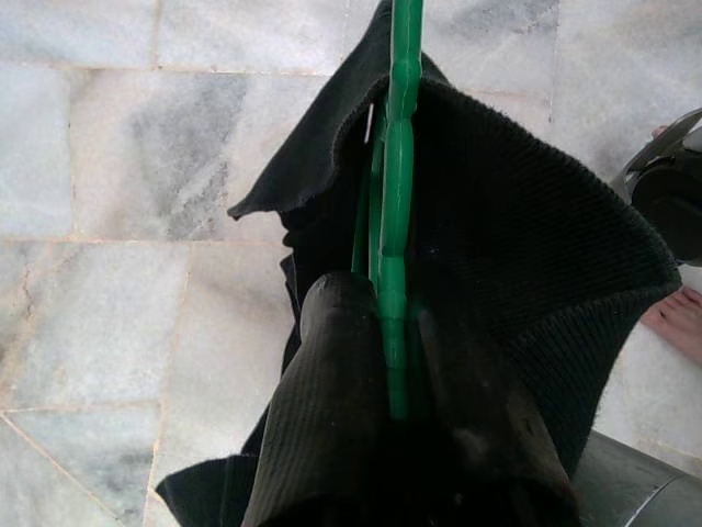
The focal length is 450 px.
Which is at less depth: point (189, 68) or the black knitted garment at (516, 243)?

The black knitted garment at (516, 243), I think.

Camera-to-point (83, 347) range?

Maybe 619 mm.

Point (189, 68) and the black knitted garment at (516, 243): distance?

The distance is about 670 mm.

How far off is point (407, 337) from whoever took this picture?

73 mm from the camera.

From the viewpoint of this shot, is point (67, 393) under 300 mm away? True or false?

False.

